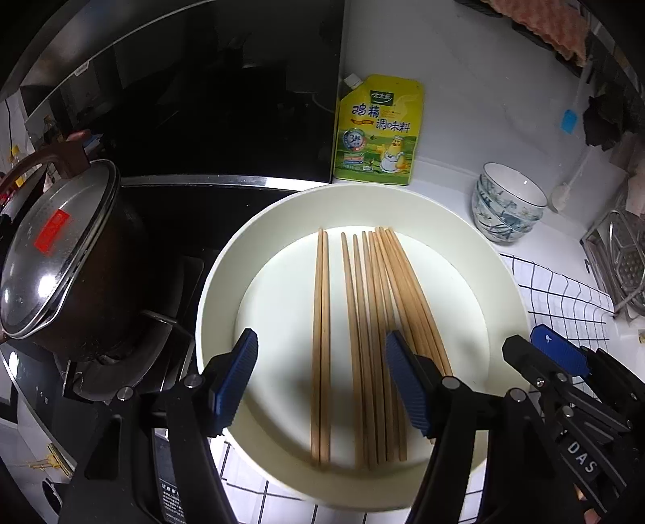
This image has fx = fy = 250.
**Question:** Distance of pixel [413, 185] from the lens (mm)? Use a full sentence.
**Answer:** Relative to the camera, pixel [413, 185] sits at a depth of 386 mm.

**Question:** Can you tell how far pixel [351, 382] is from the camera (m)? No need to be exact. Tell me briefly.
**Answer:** The camera sees pixel [351, 382] at a depth of 0.20 m.

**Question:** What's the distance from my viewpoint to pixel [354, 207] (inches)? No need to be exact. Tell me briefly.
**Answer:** Pixel [354, 207] has a depth from the camera of 10 in.

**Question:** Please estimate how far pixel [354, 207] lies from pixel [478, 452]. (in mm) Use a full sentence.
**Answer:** The segment joining pixel [354, 207] and pixel [478, 452] has a length of 270 mm.

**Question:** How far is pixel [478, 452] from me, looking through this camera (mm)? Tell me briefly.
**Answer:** The distance from the camera to pixel [478, 452] is 126 mm.

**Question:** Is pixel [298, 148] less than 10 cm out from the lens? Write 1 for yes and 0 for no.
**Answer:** 0

